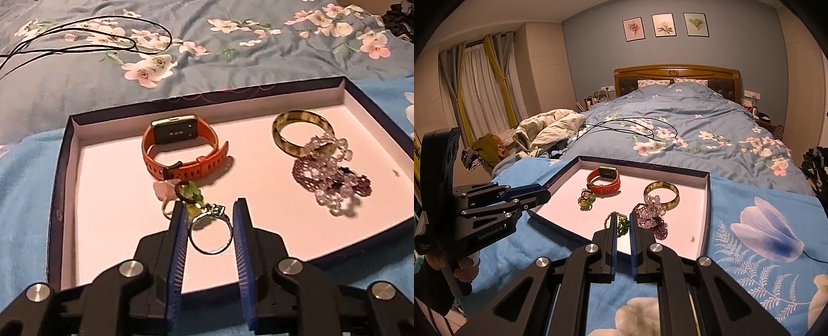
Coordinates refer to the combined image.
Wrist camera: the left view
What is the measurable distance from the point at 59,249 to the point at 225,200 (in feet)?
0.42

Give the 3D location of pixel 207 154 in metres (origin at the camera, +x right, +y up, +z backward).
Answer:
(0.000, 0.012, -0.274)

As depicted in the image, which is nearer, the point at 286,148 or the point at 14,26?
the point at 286,148

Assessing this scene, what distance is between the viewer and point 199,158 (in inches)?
9.60

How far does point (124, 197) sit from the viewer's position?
0.791 ft

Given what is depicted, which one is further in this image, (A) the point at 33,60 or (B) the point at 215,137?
(A) the point at 33,60

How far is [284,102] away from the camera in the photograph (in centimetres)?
31.4

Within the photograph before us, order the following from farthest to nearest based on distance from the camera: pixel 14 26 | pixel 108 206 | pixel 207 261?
pixel 14 26 > pixel 108 206 > pixel 207 261

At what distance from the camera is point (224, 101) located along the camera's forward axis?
0.30m

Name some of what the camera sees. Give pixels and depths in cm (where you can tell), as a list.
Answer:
- silver ring [209,237]
- yellow-green bangle [302,132]
- orange watch [182,150]: 27.8 cm
- dark-blue tray [65,167]: 23.2 cm

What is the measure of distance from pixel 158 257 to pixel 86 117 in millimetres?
221

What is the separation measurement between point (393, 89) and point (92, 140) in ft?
1.23

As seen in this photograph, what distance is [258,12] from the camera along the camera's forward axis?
886 mm

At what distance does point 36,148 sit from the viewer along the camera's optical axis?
27.7 centimetres

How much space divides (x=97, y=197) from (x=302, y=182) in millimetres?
169

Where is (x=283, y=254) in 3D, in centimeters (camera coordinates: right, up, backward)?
(2.4, -2.8, -9.5)

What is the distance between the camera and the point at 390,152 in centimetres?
26.6

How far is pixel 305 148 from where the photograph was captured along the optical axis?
0.26 metres
